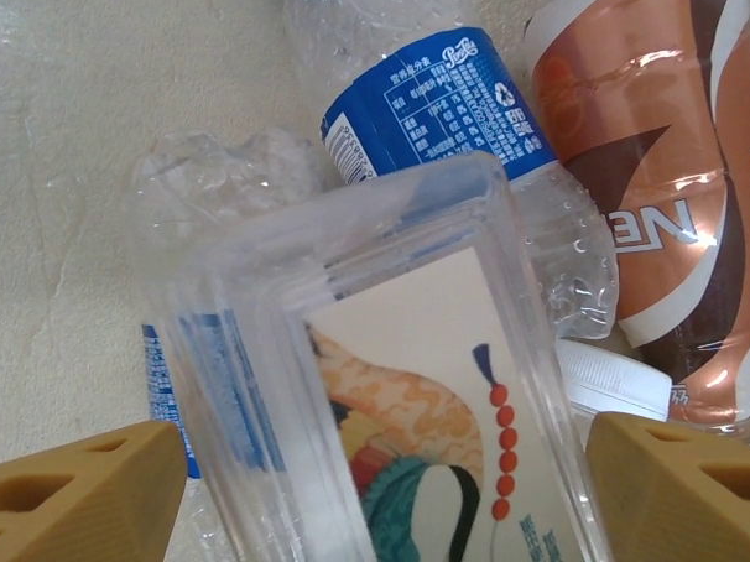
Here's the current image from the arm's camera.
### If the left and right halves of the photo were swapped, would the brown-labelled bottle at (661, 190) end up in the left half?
yes

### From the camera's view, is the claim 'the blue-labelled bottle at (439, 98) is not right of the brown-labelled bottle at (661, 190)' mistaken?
no

